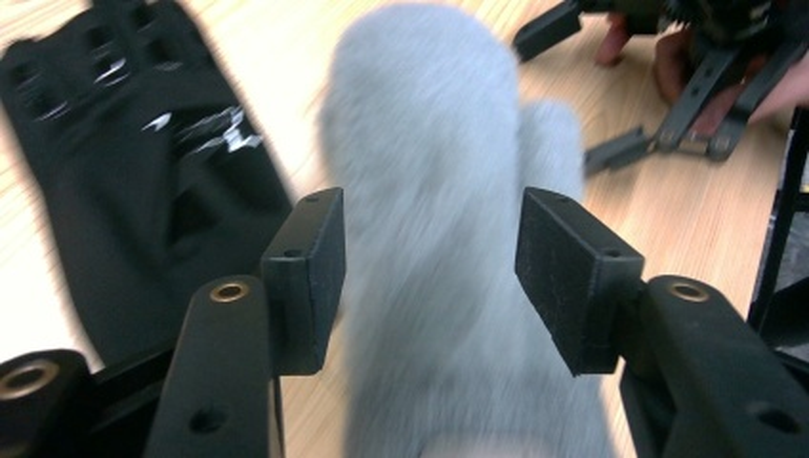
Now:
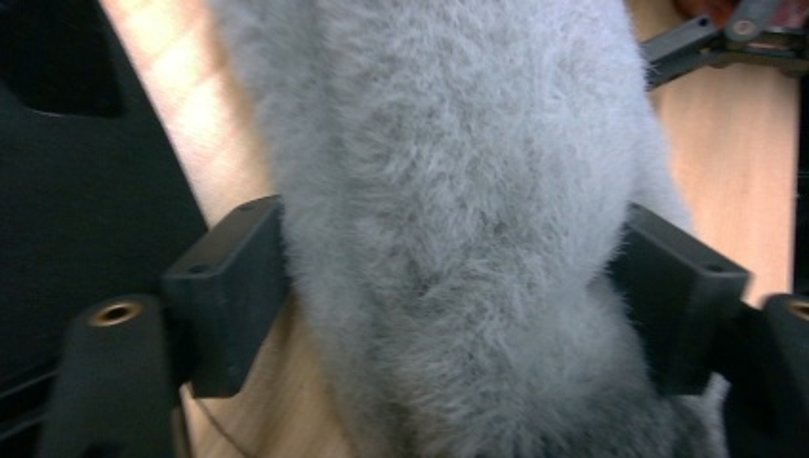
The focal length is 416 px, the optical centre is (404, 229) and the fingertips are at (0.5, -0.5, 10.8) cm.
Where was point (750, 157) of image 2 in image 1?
[720, 216]
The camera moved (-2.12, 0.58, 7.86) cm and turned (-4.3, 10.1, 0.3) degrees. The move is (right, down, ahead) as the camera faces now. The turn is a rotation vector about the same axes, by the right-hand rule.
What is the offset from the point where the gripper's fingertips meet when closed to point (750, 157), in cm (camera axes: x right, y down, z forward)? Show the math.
Match in image 1: (720, 216)
Lens distortion: small
Corrected for the turn = (720, 216) rotated by (4.3, -10.1, -0.3) degrees = (618, 186)
Shift in x = 618 - 750 = -132 px
Pixels from centre = 618 - 404 = 214 px
Depth = (focal length · move right - pixels from centre · move ahead) / shift = (416 · (-2.12) - 214 · 7.86) / (-132) = (-881.92 - 1682.04) / (-132) = -2563.96 / (-132) = 19.4 cm
Right of the camera ≈ 16.3 cm
Down from the camera ≈ -3.4 cm
Offset = (right, down, depth) - fingertips = (16.3, -3.4, 19.4) - (0.5, -0.5, 10.8) = (15.8, -2.9, 8.6) cm
Would closing now pinch that exact spot? no
